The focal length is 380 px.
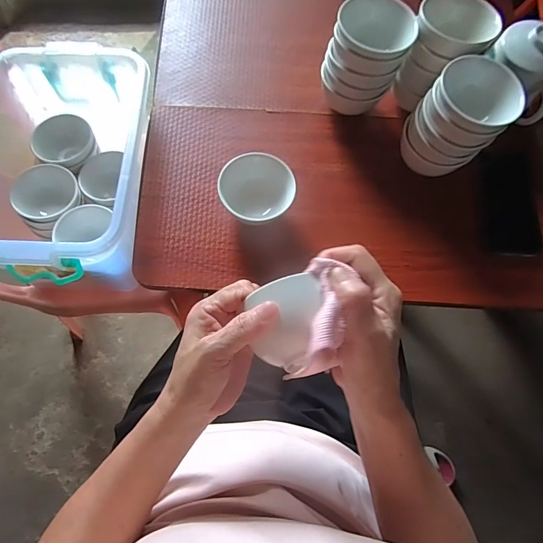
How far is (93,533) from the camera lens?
10.58 inches

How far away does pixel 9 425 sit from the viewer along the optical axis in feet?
2.78

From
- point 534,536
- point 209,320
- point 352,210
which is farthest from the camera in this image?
point 534,536

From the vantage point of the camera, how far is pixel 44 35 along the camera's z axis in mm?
1265

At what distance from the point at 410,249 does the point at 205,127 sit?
344 millimetres

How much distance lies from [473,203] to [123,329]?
83.1 cm

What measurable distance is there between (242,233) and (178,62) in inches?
11.91

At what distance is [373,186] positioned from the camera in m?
0.58

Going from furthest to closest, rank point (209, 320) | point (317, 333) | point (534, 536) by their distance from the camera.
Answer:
point (534, 536), point (209, 320), point (317, 333)

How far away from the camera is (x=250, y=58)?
0.64 metres

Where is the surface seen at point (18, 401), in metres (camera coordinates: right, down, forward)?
(-0.643, 0.328, 0.877)

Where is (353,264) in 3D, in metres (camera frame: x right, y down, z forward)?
(0.059, -0.004, 0.293)

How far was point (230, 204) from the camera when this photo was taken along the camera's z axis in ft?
1.65

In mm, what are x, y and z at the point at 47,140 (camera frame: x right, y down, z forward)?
(-359, -208, 602)

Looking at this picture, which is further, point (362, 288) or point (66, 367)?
point (66, 367)

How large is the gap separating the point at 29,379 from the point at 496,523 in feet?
3.97

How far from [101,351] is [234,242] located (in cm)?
63.6

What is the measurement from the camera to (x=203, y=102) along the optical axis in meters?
0.60

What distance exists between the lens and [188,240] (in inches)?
20.56

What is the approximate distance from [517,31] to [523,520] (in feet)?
3.27

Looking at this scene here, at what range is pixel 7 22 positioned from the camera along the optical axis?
125.7 cm

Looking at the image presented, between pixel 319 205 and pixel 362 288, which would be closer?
pixel 362 288
